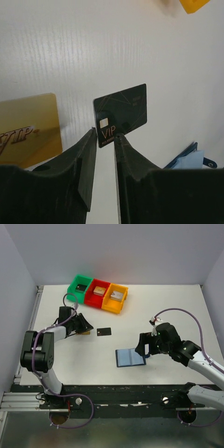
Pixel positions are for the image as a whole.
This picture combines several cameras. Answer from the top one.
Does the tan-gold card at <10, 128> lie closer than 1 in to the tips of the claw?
no
